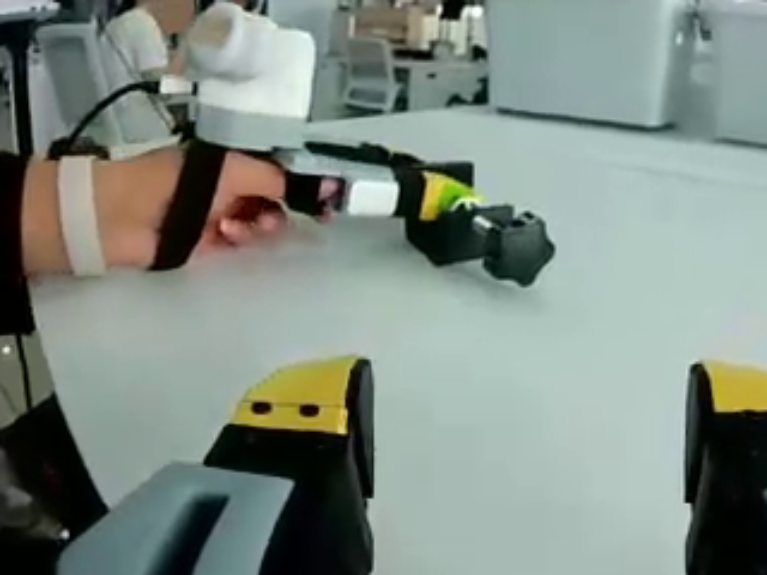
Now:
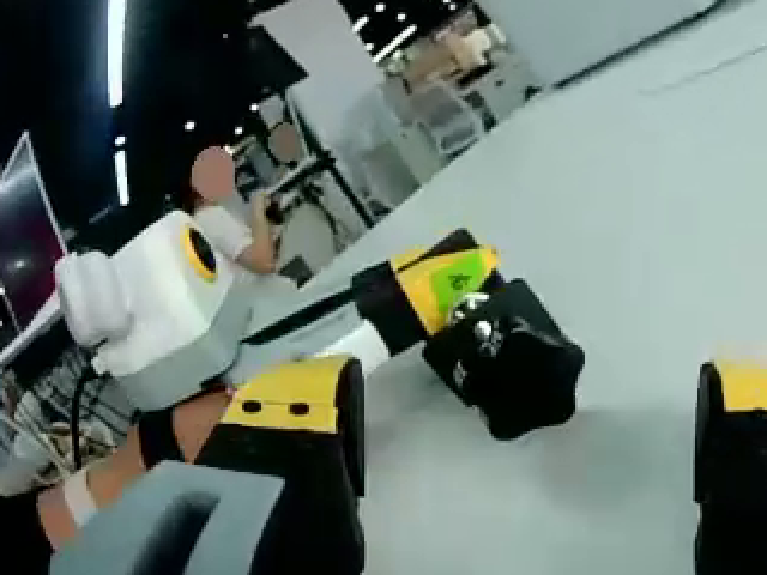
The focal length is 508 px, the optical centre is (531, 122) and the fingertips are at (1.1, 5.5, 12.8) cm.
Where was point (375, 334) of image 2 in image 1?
[395, 194]
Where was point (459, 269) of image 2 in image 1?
[461, 183]
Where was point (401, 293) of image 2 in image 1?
[423, 180]
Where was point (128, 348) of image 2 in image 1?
[236, 91]
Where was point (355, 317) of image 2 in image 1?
[390, 177]
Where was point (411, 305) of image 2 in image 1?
[424, 192]
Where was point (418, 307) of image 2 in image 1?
[427, 196]
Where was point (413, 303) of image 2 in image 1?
[426, 191]
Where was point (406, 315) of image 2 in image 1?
[419, 195]
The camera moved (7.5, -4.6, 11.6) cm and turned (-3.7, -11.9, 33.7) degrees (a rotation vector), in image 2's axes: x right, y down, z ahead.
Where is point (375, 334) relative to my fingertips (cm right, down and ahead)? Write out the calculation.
Match in image 1: (395, 194)
Lens distortion: too large to triangulate
Depth ≈ 18.9 cm
Right of the camera ≈ -6.4 cm
Down from the camera ≈ 8.7 cm
From the fingertips = (right, down, depth) - fingertips = (-6.4, 8.7, 18.9) - (1.1, 5.5, 12.8) = (-7.5, 3.2, 6.1) cm
Would closing now pinch that exact spot? no
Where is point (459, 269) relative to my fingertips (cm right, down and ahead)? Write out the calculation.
Match in image 1: (461, 183)
Lens distortion: small
Without the rotation = (461, 183) rotated by (3.7, 11.9, -33.7) degrees = (597, 150)
Shift in x = 597 - 459 = 138 px
Pixels from centre = 597 - 531 = 66 px
Depth = (focal length * move right - pixels from centre * move ahead) / shift = (508 * 7.5 - 66 * 11.6) / 138 = (3810 - 765.6) / 138 = 3044.4 / 138 = 22.1 cm
Right of the camera ≈ -3.3 cm
Down from the camera ≈ 6.6 cm
From the fingertips = (right, down, depth) - fingertips = (-3.3, 6.6, 22.1) - (1.1, 5.5, 12.8) = (-4.4, 1.1, 9.3) cm
Would closing now pinch that exact spot? no
